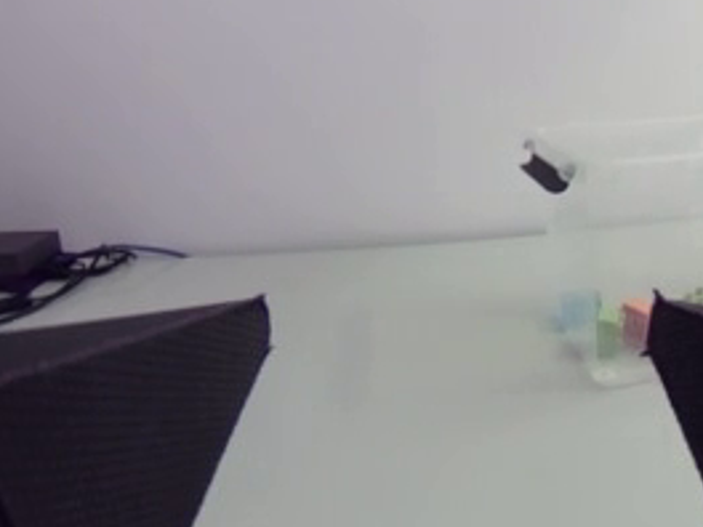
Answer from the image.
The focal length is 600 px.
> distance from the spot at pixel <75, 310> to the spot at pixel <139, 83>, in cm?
32 centimeters.
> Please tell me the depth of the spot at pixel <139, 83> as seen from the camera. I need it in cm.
78 centimeters.
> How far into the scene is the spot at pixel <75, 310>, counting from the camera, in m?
0.68 meters.
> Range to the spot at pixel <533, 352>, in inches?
19 inches.
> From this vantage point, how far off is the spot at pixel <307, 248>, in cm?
84 centimeters.
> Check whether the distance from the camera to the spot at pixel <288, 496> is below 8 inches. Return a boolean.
False
